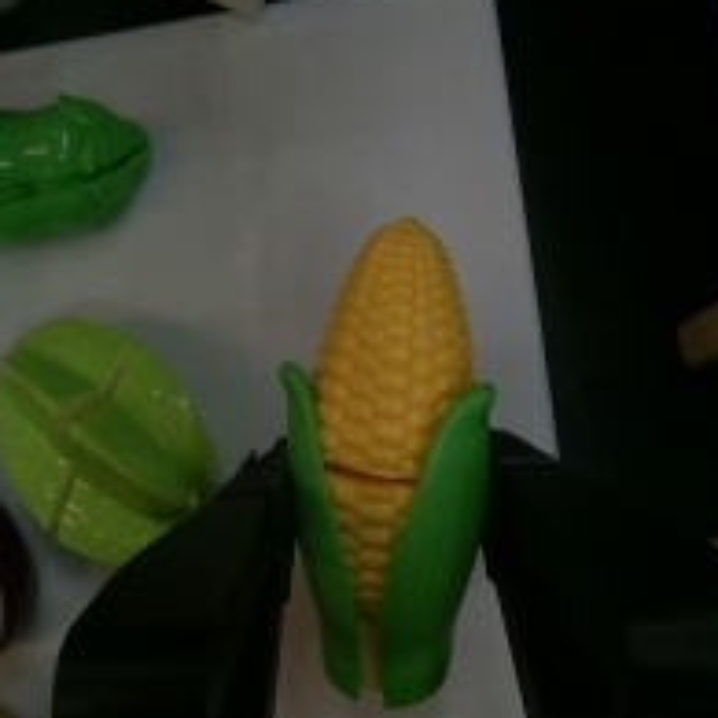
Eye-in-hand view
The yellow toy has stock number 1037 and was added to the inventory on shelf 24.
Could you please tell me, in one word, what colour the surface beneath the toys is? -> White.
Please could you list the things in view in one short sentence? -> I can see a toy corn cob with green husks, a light green ridged toy, a darker green toy, part of a dark rounded object, a pale surface and the black gripper jaws.
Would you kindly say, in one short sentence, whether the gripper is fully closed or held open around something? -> The gripper is held partly open, with its jaws on either side of an object.
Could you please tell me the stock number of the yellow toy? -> Stock number 1037.
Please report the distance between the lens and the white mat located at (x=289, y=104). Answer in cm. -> 22.0
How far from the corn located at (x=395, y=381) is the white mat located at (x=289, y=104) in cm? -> 13.6
